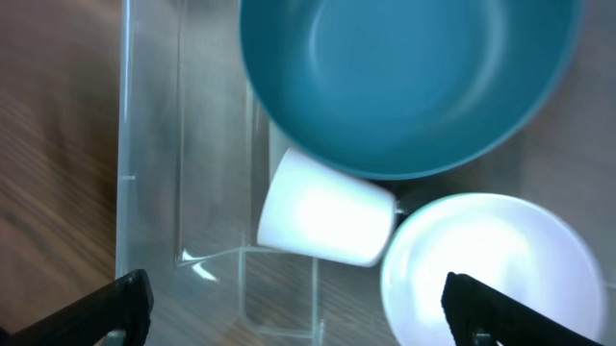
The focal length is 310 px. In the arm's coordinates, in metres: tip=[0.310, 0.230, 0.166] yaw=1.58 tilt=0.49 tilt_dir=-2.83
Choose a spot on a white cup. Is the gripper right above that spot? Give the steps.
White cup: pixel (328, 214)
Spot straight below the gripper: (332, 232)
Error right in the picture ≈ -0.003 m
Error up in the picture ≈ 0.012 m
Picture right, in the arm's axes = (cos(yaw), sin(yaw)) = (cos(1.58), sin(1.58)) = (-0.009, 1.000)
Picture up, in the arm's axes = (-sin(yaw), cos(yaw)) = (-1.000, -0.009)
Move = error right × picture right + error up × picture up = -0.003 × (-0.009, 1.000) + 0.012 × (-1.000, -0.009) = (-0.012, -0.003) m
Target = tip + move = (0.310, 0.230) + (-0.012, -0.003) = (0.298, 0.227) m
Length of the move = √((-0.012)² + (-0.003)²) = 0.012 m
Lined up (within 0.02 m)? 0.012 < 0.02, so yes
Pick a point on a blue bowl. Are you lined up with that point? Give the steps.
Blue bowl: pixel (400, 82)
Spot straight below the gripper: (332, 232)
Error right in the picture ≈ 0.049 m
Error up in the picture ≈ 0.111 m
Picture right, in the arm's axes = (cos(yaw), sin(yaw)) = (cos(1.58), sin(1.58)) = (-0.009, 1.000)
Picture up, in the arm's axes = (-sin(yaw), cos(yaw)) = (-1.000, -0.009)
Move = error right × picture right + error up × picture up = 0.049 × (-0.009, 1.000) + 0.111 × (-1.000, -0.009) = (-0.111, 0.048) m
Target = tip + move = (0.310, 0.230) + (-0.111, 0.048) = (0.199, 0.278) m
Length of the move = √((-0.111)² + 0.048²) = 0.121 m
Lined up (within 0.02 m)? 0.121 ≥ 0.02, so no
